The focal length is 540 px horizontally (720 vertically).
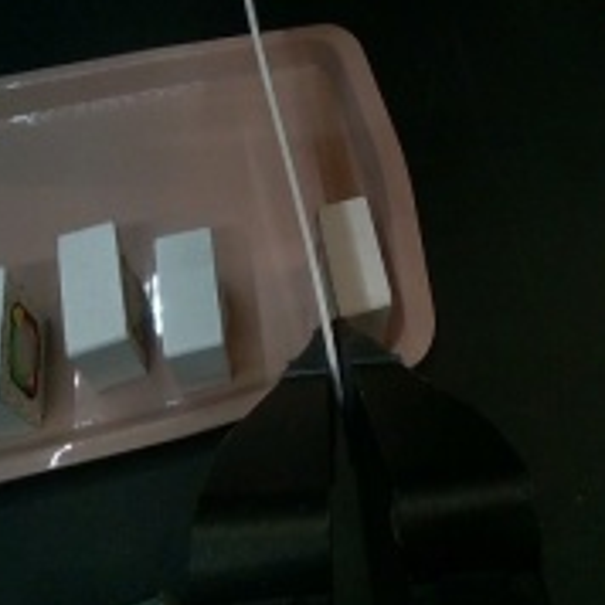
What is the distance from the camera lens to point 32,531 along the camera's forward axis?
209 mm

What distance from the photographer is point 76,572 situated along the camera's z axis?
8.07 inches

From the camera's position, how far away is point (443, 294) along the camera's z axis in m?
0.251

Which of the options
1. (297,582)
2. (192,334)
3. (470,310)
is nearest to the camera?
(297,582)

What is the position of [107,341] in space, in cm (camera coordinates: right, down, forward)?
(-7.1, 1.0, 19.7)

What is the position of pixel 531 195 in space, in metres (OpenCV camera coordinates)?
(0.121, -0.042, 0.272)

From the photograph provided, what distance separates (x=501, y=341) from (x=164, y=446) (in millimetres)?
152

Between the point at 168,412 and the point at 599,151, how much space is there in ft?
0.814

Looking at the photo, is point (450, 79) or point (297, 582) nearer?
point (297, 582)

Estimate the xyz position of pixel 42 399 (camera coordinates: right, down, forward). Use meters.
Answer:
(-0.105, 0.029, 0.221)

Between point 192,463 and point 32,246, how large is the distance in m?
0.108

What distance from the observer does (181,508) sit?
0.214 metres

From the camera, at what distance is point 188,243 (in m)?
0.213

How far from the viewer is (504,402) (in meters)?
0.234

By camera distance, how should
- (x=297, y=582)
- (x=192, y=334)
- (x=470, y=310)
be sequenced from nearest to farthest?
(x=297, y=582)
(x=192, y=334)
(x=470, y=310)

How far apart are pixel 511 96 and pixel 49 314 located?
25.4cm

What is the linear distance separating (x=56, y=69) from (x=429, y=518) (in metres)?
0.267

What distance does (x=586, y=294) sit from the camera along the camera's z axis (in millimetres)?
254

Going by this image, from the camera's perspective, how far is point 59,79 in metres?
0.267

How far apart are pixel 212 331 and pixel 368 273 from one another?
64mm

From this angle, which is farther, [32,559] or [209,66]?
[209,66]

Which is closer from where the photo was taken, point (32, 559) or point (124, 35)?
point (32, 559)

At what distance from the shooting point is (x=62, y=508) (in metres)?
0.212
